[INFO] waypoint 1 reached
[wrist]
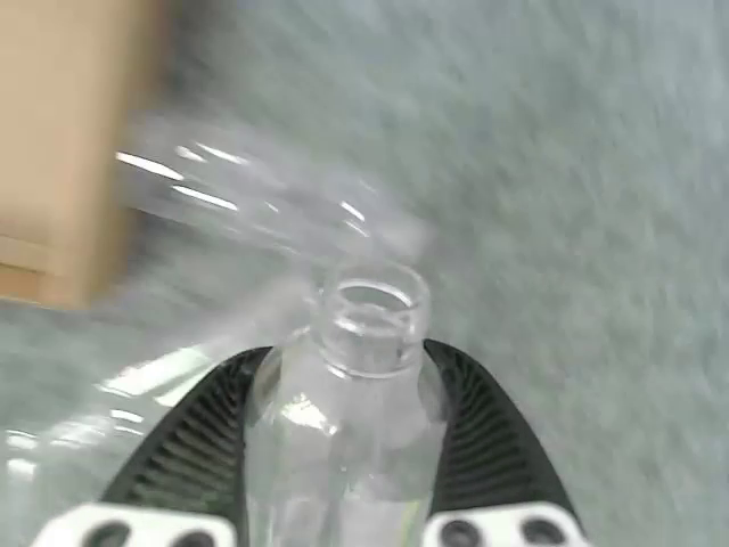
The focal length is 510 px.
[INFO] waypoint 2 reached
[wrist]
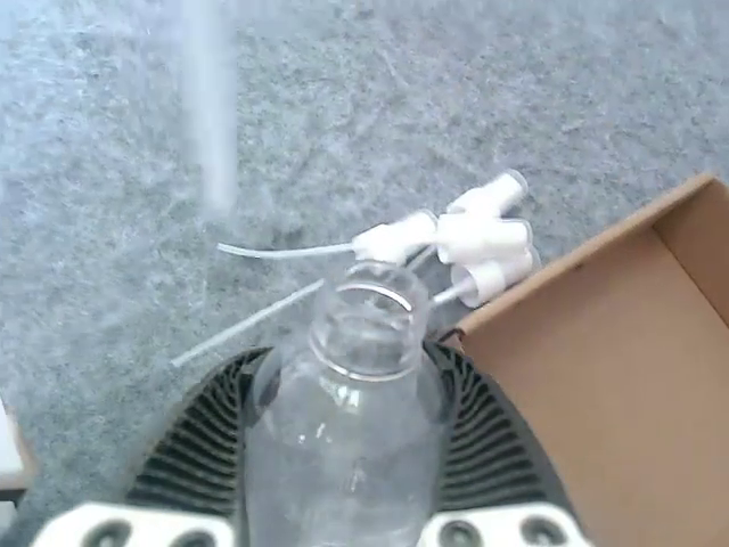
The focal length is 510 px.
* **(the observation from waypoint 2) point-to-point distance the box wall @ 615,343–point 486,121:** 147 millimeters.
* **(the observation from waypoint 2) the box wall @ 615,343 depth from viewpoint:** 277 millimeters.
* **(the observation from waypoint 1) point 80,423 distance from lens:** 217 millimeters.
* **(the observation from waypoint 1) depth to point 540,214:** 239 millimeters.
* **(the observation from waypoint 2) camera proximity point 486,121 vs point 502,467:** Point 502,467.
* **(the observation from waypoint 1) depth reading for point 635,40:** 237 millimeters.
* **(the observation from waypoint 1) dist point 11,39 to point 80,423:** 159 millimeters.
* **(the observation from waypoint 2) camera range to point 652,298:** 287 millimeters.
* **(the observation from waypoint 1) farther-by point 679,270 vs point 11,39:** 51 millimeters.
